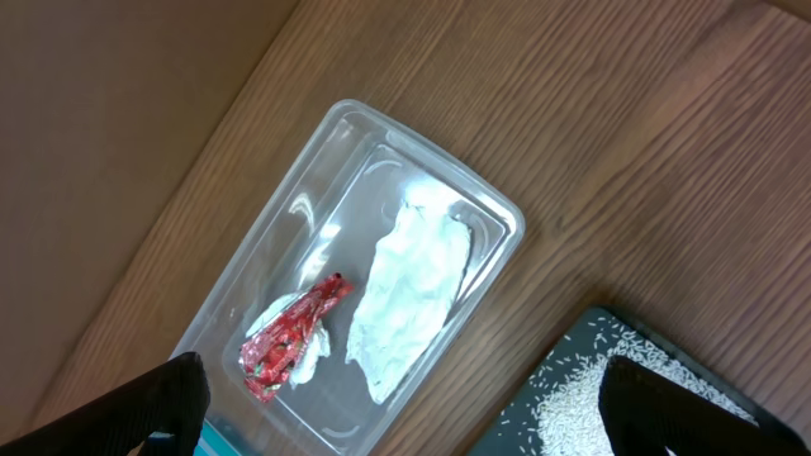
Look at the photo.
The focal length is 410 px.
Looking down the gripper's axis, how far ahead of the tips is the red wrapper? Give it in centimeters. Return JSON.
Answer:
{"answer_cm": 24.1}
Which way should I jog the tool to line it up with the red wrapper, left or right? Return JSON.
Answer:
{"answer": "left"}
